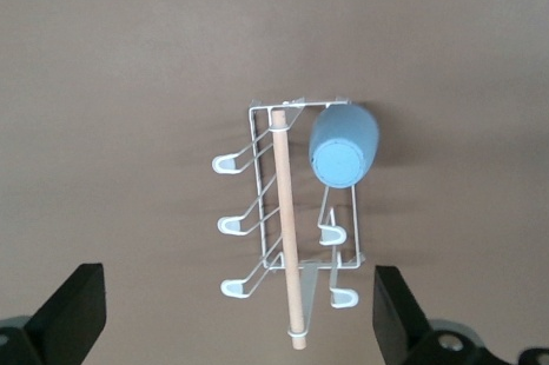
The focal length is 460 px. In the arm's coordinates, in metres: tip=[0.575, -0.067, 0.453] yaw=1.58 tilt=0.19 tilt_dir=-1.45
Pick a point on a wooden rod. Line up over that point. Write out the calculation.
Wooden rod: pixel (278, 114)
Where the gripper would land: (313, 150)
Offset right in the picture ≈ -0.032 m
Offset up in the picture ≈ 0.037 m
Picture right, in the arm's axes = (cos(yaw), sin(yaw)) = (cos(1.58), sin(1.58)) = (-0.009, 1.000)
Picture up, in the arm's axes = (-sin(yaw), cos(yaw)) = (-1.000, -0.009)
Move = offset right · picture right + offset up · picture up = -0.032 · (-0.009, 1.000) + 0.037 · (-1.000, -0.009) = (-0.037, -0.032) m
Goal = tip + move = (0.575, -0.067) + (-0.037, -0.032) = (0.538, -0.099) m
Length of the move = √((-0.037)² + (-0.032)²) = 0.049 m
Lined up to begin with (within 0.02 m)? 0.049 ≥ 0.02, so no
